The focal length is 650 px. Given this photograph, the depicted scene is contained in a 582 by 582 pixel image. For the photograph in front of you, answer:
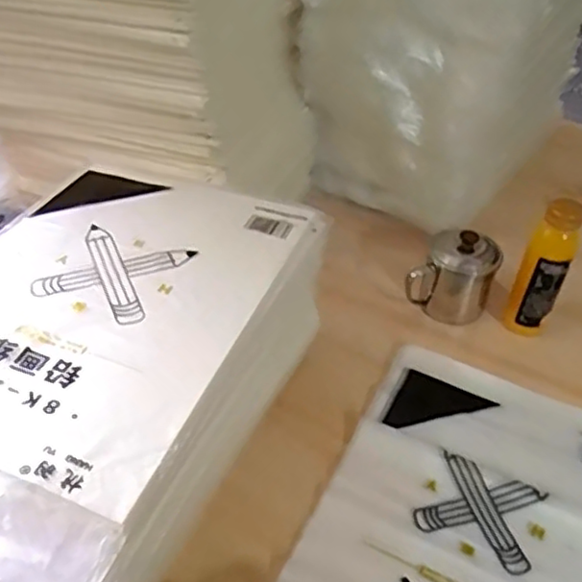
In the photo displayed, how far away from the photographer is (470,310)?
2.768 feet

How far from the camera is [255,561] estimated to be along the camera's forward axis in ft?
1.941

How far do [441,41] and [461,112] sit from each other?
0.092 m

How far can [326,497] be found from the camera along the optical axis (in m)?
0.632

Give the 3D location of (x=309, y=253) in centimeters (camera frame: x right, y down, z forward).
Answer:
(1.8, -3.6, 63.0)

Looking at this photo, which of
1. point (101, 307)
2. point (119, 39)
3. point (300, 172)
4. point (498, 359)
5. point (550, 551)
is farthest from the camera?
point (300, 172)

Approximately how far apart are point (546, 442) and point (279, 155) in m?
0.480

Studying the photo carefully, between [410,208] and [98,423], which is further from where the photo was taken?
[410,208]

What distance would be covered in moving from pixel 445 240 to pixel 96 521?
22.34 inches

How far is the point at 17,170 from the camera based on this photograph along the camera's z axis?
93.1 centimetres

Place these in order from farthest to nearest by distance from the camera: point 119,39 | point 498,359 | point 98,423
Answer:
point 498,359
point 119,39
point 98,423

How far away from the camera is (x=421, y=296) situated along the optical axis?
33.34 inches

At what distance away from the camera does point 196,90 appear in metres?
0.726

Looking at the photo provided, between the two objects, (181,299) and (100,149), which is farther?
(100,149)

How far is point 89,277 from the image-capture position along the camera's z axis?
22.11 inches

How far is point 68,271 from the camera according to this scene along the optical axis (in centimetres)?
56.7

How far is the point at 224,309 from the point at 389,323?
34.0cm

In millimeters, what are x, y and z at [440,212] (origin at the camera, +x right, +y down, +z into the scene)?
(208, -109, 929)

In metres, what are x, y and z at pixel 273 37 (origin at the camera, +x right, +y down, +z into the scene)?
(-0.022, -0.294, 0.771)

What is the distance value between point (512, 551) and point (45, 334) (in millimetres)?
462

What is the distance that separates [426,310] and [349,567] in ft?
1.211

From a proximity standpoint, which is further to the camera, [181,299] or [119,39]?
[119,39]

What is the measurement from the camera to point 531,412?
73.3cm
